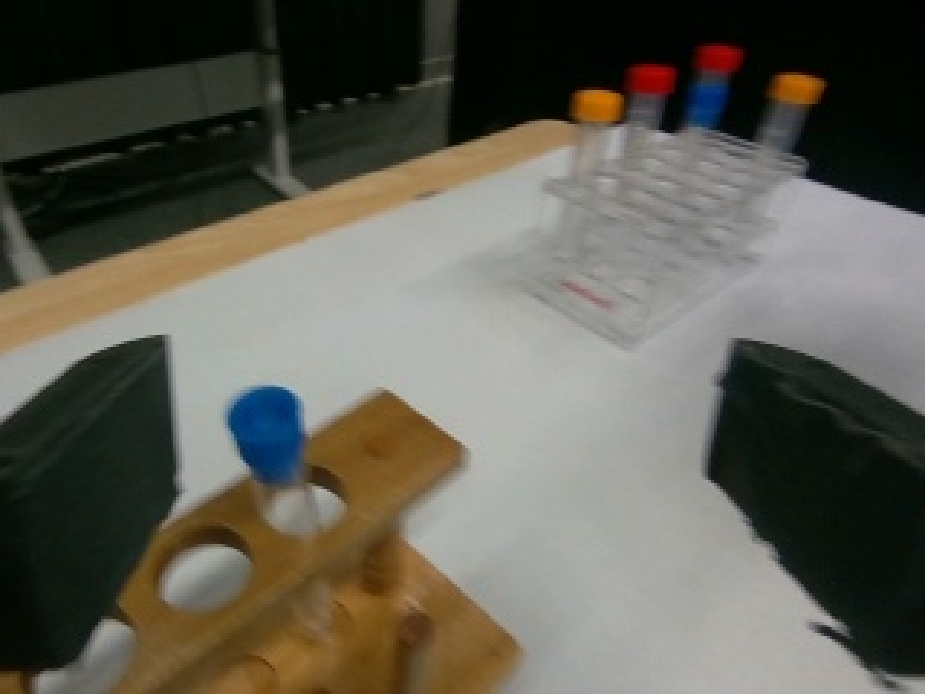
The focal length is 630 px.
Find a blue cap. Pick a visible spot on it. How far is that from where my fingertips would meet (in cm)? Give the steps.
Where the fingertips would meet: at (438, 389), depth: about 11.4 cm
Blue cap: at (264, 414), depth: about 13.9 cm
Ahead = object depth - fingertip depth = 13.9 - 11.4 = 2.5 cm
Right of the fingertips: about -3.6 cm
Down from the fingertips: about 0.7 cm
Straight-line distance = sqrt(ahead^2 + right^2 + down^2) = sqrt(2.5^2 + (-3.6)^2 + 0.7^2) = 4.4 cm
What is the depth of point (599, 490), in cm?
27.5
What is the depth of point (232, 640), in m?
0.140
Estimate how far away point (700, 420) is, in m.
0.309
